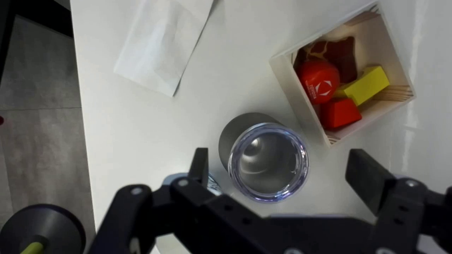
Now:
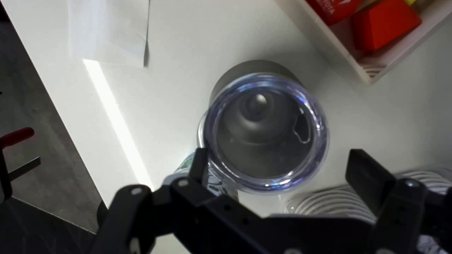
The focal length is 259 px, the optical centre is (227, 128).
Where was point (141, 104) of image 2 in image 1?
[159, 124]
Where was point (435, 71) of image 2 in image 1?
[363, 150]
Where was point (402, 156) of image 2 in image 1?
[336, 204]
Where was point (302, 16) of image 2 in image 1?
[296, 95]
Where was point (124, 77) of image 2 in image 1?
[153, 99]
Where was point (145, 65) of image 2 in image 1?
[173, 95]
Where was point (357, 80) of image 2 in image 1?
[320, 143]
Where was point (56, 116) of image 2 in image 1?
out of view
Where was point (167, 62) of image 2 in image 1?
[191, 98]
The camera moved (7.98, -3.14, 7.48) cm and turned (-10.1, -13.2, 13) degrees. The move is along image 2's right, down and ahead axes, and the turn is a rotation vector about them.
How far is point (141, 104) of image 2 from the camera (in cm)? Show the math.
Same point in image 1: (159, 124)
Lens distortion: small
With the camera's turn undone = (159, 124) rotated by (10.1, 13.2, -13) degrees = (215, 87)
Disparity in x = 215 - 141 = 74 px
Pixels from centre = 215 - 227 = -12 px
Depth = (focal length * move right - pixels from centre * move ahead) / disparity = (259 * 7.98 - (-12) * 7.48) / 74 = (2066.82 - (-89.76)) / 74 = 2156.58 / 74 = 29.1 cm
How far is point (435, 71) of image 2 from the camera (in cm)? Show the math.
Same point in image 1: (363, 150)
Lens distortion: small
With the camera's turn undone = (363, 150) rotated by (10.1, 13.2, -13) degrees = (450, 60)
Disparity in x = 450 - 435 = 15 px
Pixels from centre = 450 - 227 = 223 px
Depth = (focal length * move right - pixels from centre * move ahead) / disparity = (259 * 7.98 - 223 * 7.48) / 15 = (2066.82 - 1668.04) / 15 = 398.78 / 15 = 26.6 cm
